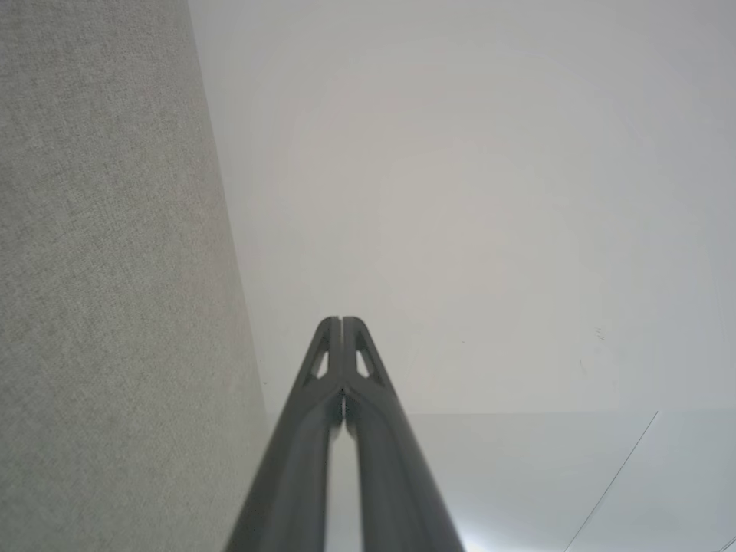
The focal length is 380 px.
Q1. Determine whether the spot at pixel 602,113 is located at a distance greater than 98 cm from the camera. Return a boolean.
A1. False

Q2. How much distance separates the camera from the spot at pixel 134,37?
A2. 26.3 cm

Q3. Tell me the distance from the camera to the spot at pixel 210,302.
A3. 37.9 cm

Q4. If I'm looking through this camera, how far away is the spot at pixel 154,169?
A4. 28.4 cm

